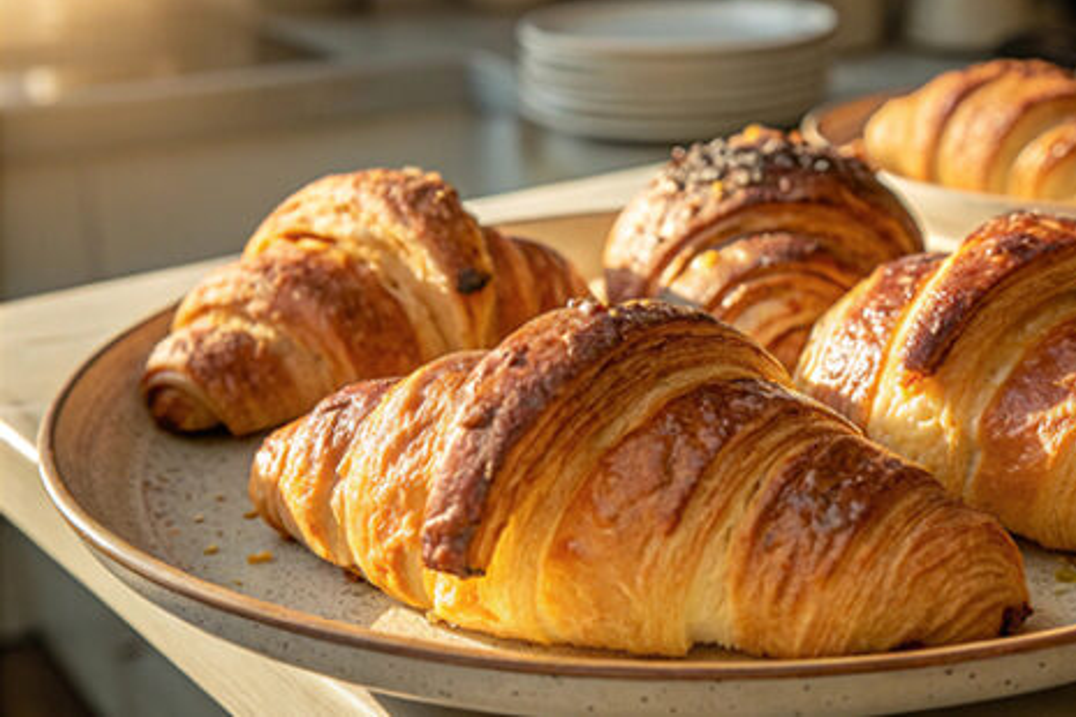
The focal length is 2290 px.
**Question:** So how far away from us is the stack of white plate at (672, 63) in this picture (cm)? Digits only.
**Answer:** 99.6

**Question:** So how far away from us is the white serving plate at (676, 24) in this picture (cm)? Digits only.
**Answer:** 111.8

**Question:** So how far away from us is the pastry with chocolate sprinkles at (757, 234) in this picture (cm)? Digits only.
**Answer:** 67.8

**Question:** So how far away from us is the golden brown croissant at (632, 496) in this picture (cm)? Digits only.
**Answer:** 52.9

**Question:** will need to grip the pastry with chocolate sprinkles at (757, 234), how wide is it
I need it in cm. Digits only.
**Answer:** 9.2

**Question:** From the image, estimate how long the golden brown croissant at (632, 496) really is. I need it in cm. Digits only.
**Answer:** 17.8

